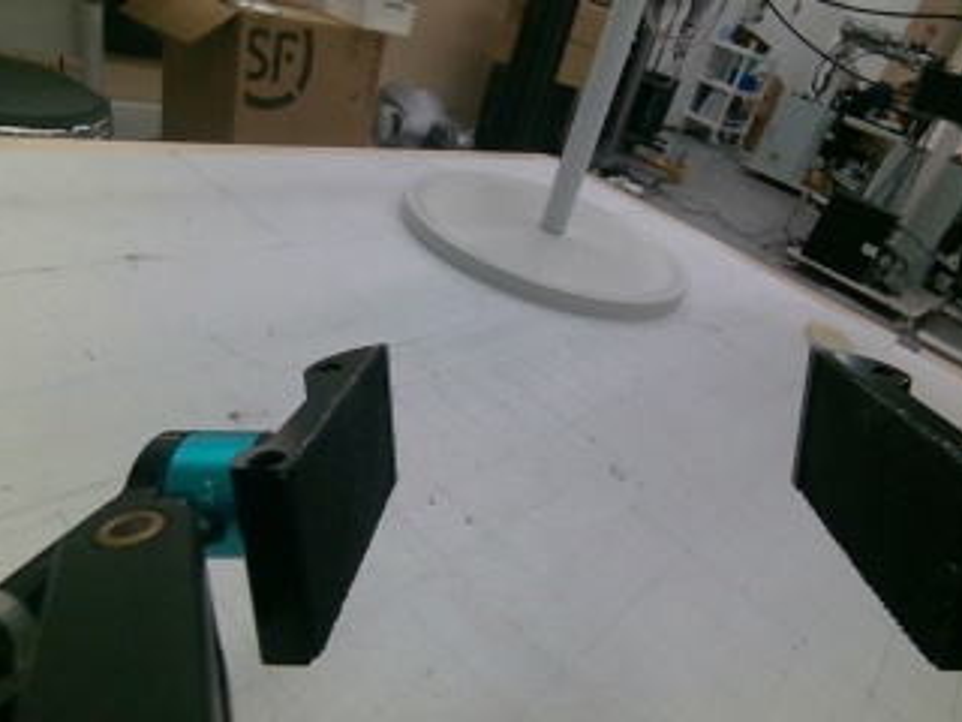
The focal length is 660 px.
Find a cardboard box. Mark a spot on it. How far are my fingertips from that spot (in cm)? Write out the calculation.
Where the fingertips would meet: pixel (591, 403), depth ≈ 11.4 cm
Cardboard box: pixel (272, 76), depth ≈ 164.1 cm
Ahead = object depth − fingertip depth = 164.1 − 11.4 = 152.7 cm
Right of the fingertips ≈ -67.6 cm
Down from the fingertips ≈ -72.4 cm
Straight-line distance = √(ahead² + right² + down²) = √(152.7² + (-67.6)² + (-72.4)²) = 182.0 cm
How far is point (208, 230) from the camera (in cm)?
33.3
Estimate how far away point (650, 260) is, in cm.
47.7
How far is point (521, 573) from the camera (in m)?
0.206
